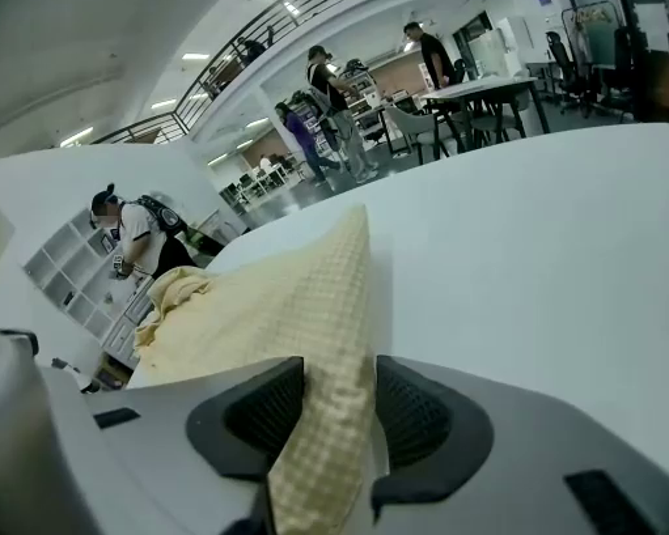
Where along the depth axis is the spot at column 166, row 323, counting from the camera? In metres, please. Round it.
0.29 m
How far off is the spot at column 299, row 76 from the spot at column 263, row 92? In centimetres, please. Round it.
116 cm
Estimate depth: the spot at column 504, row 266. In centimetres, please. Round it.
12 cm
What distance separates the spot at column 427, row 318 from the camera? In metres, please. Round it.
0.12 m
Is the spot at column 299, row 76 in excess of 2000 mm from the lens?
yes
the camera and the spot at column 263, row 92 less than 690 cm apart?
yes
